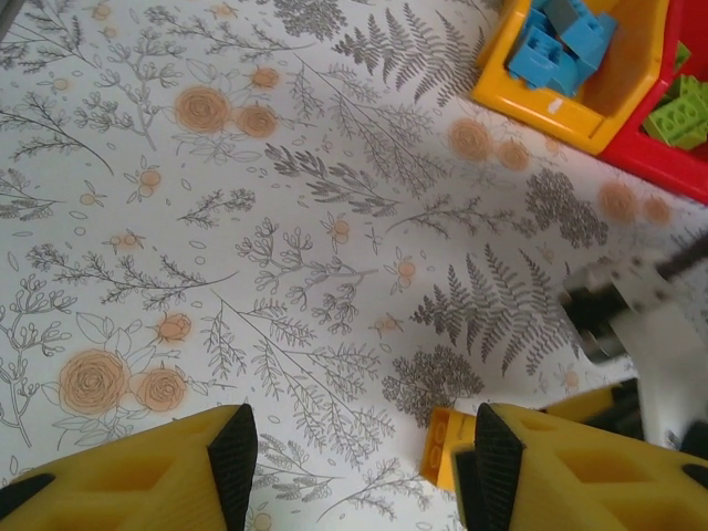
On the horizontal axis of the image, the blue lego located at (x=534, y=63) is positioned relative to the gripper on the right.
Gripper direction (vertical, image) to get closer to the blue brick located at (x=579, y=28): up.
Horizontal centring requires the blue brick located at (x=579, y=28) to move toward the left.
